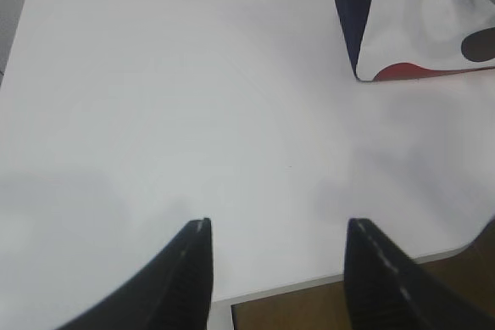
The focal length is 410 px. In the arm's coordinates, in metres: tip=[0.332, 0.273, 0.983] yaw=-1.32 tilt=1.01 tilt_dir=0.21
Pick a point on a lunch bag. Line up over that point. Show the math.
Lunch bag: pixel (424, 43)
Spot straight below the gripper: below the image
Error right in the image ≈ 0.137 m
Error up in the image ≈ 0.250 m
Image right, in the arm's axes = (cos(yaw), sin(yaw)) = (cos(-1.32), sin(-1.32)) = (0.248, -0.969)
Image up, in the arm's axes = (-sin(yaw), cos(yaw)) = (0.969, 0.248)
Move = error right × image right + error up × image up = 0.137 × (0.248, -0.969) + 0.250 × (0.969, 0.248) = (0.276, -0.071) m
Goal = tip + move = (0.332, 0.273) + (0.276, -0.071) = (0.608, 0.202) m
Distance to move = √(0.276² + (-0.071)²) = 0.285 m
Lined up before the move (within 0.02 m)? 0.285 ≥ 0.02, so no
